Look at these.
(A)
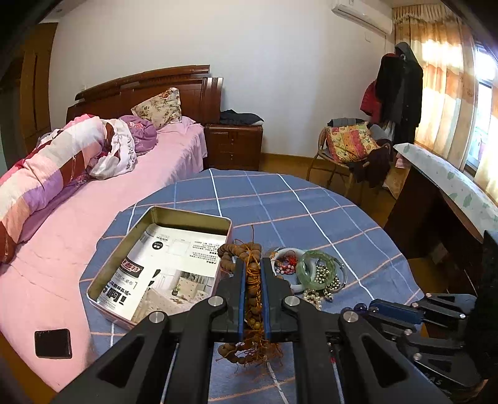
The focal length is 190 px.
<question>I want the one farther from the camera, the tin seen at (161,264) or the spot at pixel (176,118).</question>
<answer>spot at pixel (176,118)</answer>
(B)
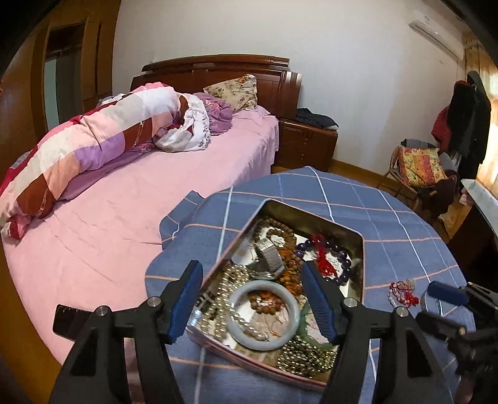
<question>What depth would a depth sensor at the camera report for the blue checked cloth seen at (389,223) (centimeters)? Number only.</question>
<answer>32</answer>
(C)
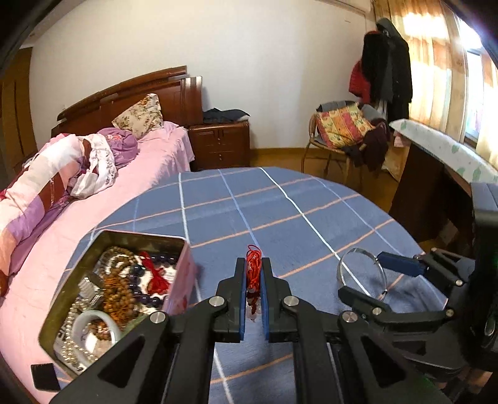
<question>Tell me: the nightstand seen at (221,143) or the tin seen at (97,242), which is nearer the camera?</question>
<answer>tin</answer>
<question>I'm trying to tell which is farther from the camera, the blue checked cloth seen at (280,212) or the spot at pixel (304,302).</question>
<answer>blue checked cloth seen at (280,212)</answer>
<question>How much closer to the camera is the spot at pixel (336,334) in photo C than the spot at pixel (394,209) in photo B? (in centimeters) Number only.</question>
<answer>30</answer>
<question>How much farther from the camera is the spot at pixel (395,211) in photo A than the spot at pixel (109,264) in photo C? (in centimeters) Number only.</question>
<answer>88</answer>
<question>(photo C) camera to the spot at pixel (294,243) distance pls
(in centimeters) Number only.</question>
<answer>26</answer>
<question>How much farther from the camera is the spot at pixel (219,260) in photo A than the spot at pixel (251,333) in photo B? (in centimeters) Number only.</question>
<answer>13</answer>
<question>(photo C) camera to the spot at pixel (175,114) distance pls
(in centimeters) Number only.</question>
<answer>146</answer>
